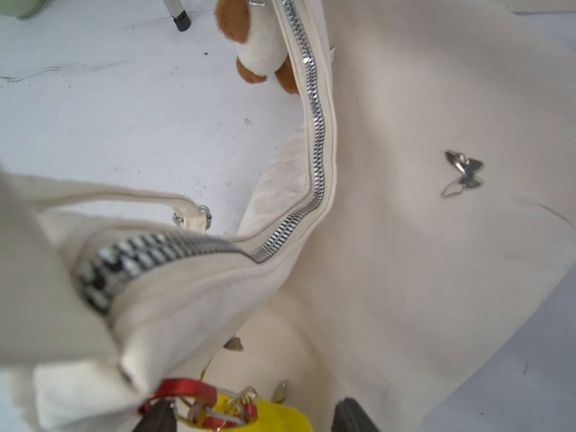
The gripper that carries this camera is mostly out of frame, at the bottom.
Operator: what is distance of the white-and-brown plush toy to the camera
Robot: Somewhere near 190 mm.
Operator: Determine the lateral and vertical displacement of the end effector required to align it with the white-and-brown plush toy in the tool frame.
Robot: That's 5 mm left and 112 mm up.
